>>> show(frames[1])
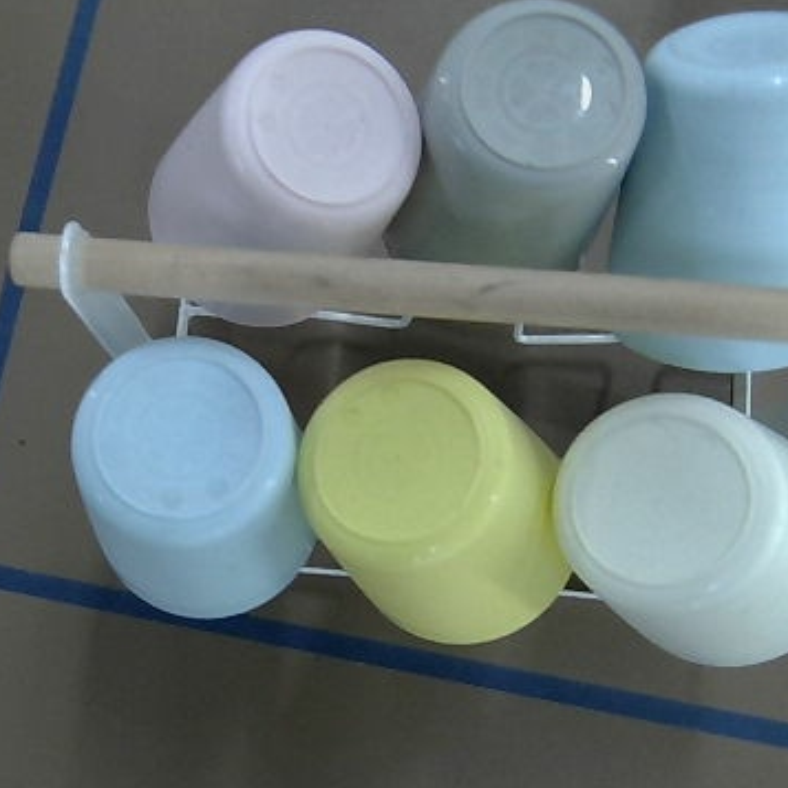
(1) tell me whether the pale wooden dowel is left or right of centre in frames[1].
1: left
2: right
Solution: 1
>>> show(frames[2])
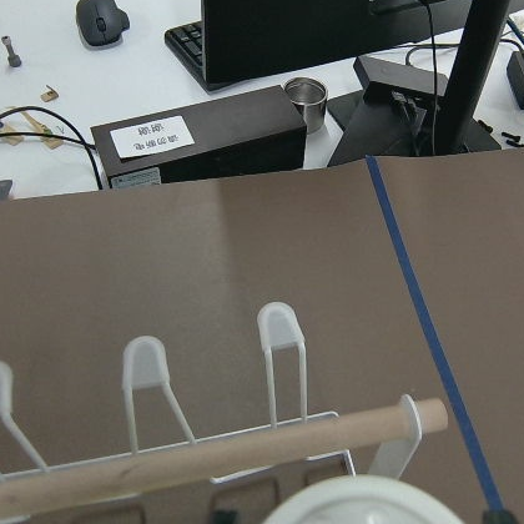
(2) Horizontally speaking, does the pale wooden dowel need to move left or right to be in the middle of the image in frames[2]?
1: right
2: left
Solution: 1
